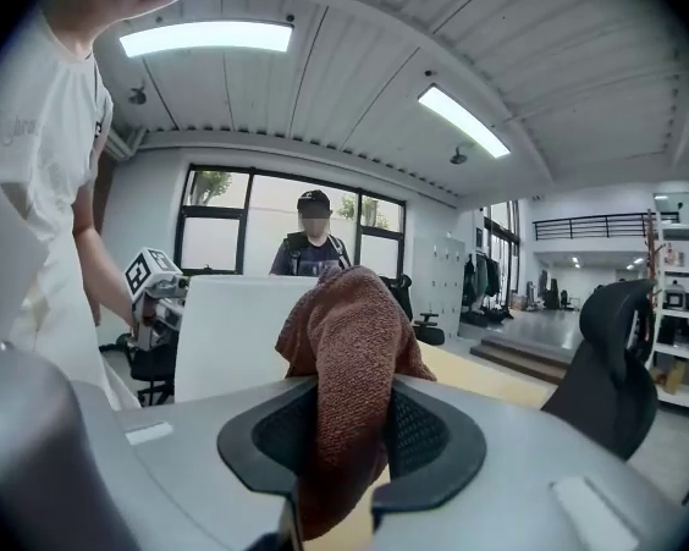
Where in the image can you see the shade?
(233, 331)

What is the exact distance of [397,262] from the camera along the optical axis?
3.217 metres

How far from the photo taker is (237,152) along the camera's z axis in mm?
2016

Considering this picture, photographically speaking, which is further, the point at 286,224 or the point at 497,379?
the point at 286,224

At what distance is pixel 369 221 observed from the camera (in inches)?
119.53

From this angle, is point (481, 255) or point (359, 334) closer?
point (359, 334)

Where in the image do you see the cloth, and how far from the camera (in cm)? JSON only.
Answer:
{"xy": [349, 331], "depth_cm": 9.1}

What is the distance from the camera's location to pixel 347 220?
114.31 inches

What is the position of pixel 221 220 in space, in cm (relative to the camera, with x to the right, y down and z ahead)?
(-168.5, -76.4, 225.0)

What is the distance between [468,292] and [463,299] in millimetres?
175

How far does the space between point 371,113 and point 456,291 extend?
2.812m

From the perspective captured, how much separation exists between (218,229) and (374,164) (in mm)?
2447

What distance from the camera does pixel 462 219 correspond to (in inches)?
136.13

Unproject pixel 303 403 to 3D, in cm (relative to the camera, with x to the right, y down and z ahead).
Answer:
(-2.0, 6.0, 7.5)

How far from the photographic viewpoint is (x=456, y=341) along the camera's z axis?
2.705 metres

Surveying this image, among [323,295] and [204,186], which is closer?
[323,295]

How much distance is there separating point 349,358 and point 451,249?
317.8 centimetres

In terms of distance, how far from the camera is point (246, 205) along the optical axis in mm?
2330

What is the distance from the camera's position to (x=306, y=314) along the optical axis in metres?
0.109
